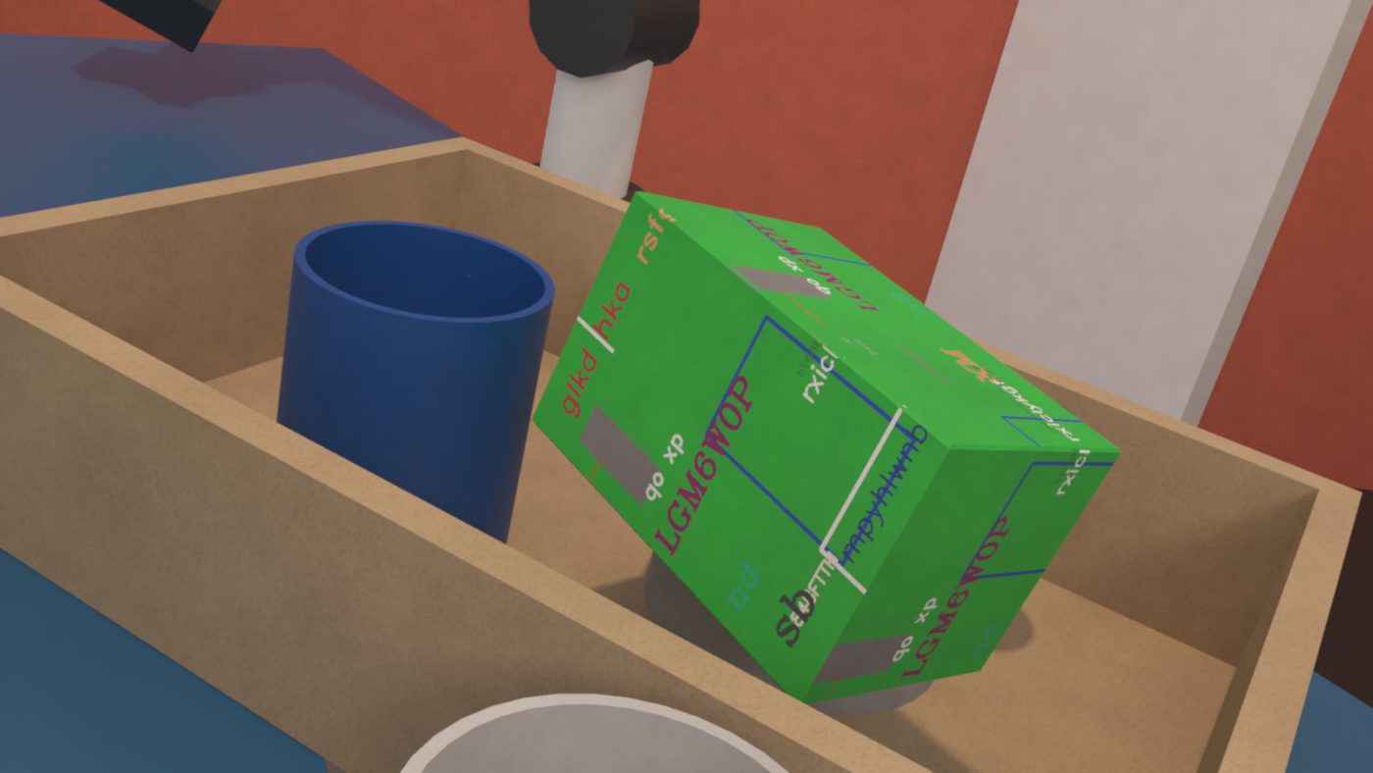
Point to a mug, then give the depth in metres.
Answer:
[418,370], 0.383 metres

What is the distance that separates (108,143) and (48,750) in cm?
46.8

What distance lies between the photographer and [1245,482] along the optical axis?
46.1 cm

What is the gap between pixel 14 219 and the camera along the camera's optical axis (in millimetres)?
418

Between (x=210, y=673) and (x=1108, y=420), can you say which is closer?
(x=210, y=673)

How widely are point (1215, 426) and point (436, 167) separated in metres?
2.846

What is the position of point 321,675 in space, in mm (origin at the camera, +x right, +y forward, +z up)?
(-90, 339, -71)

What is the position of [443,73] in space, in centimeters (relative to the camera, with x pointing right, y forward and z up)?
(-44.0, 250.1, 56.7)

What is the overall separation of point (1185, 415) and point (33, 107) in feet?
6.427

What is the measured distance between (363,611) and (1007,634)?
234 millimetres

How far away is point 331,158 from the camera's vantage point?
2.547ft

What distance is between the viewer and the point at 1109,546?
490 millimetres

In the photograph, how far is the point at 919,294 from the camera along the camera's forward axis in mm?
2845

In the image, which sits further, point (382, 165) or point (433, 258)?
point (382, 165)

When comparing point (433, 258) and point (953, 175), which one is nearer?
point (433, 258)

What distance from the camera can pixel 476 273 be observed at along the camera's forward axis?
446mm

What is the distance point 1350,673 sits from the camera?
244.5 cm

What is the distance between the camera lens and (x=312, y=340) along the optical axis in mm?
389
